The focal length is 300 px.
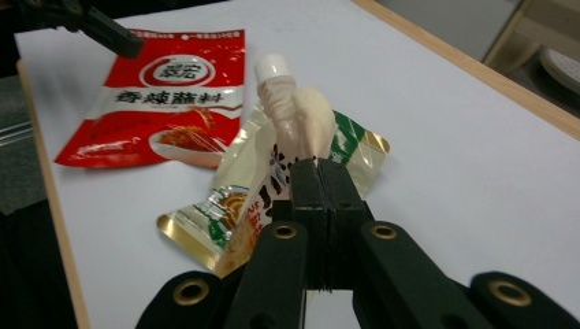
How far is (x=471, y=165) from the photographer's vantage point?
0.303m

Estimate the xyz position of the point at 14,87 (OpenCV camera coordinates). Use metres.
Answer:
(-1.152, -0.322, 1.238)

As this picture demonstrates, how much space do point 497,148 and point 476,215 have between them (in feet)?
0.342

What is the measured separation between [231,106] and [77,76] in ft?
0.625

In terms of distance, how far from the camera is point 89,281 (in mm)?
203

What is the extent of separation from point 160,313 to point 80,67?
400 mm

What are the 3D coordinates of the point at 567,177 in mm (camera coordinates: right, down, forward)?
(284, 14, 303)

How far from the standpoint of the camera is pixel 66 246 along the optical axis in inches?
8.55

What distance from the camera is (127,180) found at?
0.842ft

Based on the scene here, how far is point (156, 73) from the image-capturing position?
0.346 m

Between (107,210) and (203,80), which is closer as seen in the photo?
(107,210)

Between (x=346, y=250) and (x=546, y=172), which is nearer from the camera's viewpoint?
(x=346, y=250)

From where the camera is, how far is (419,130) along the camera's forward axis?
329mm

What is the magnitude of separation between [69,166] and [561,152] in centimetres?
49.0

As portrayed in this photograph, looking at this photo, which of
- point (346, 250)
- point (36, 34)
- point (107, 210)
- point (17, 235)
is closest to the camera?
point (346, 250)

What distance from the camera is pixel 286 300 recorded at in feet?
0.168

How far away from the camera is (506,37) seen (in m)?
1.215

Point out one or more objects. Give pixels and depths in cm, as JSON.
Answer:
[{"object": "spouted pouch", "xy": [301, 117], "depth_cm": 14.6}]
